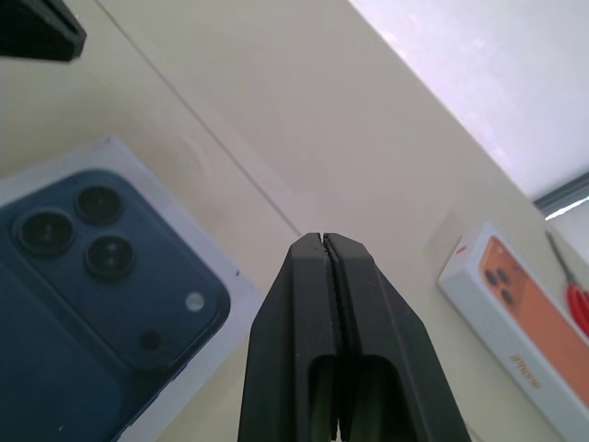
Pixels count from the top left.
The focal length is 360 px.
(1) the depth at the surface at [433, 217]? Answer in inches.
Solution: Depth: 14 inches.
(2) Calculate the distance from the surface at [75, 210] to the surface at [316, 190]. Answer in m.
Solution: Roughly 0.17 meters in a straight line.
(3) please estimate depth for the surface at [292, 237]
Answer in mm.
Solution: Depth: 237 millimeters.
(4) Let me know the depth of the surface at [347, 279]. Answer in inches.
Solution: It's about 3 inches away.
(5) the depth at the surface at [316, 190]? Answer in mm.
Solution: Around 275 millimeters.
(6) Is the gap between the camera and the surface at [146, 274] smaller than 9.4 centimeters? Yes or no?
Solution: No.
